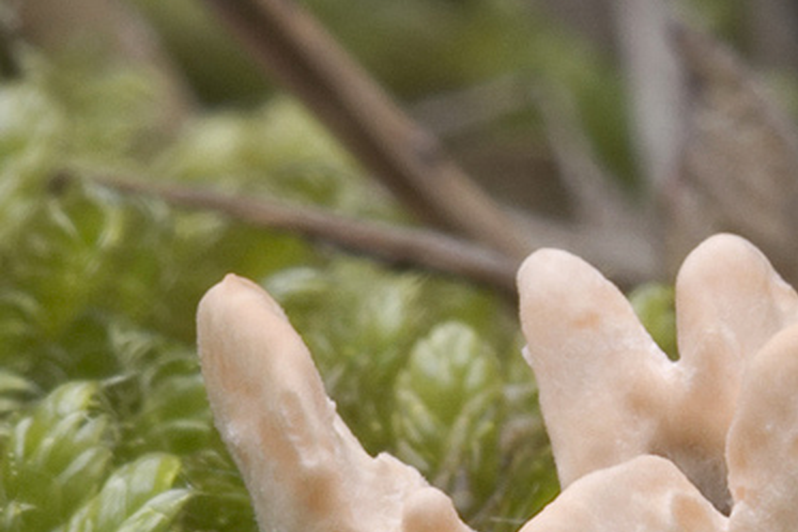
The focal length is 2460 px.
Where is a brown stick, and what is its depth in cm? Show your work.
Position in the image: (321, 229)
Edges: (60, 174), (514, 272)
Size in the image = √((514 - 60)² + (272 - 174)²) = 464 px
Physical size ≈ 1.5 cm
Distance = focal length × physical size / size in the image = 2460 × 1.5 / 464 = 8.0 cm
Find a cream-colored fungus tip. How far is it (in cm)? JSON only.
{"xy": [345, 498], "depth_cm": 5.5}
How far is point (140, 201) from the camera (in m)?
0.079
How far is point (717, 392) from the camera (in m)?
0.058
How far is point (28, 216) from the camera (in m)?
0.077
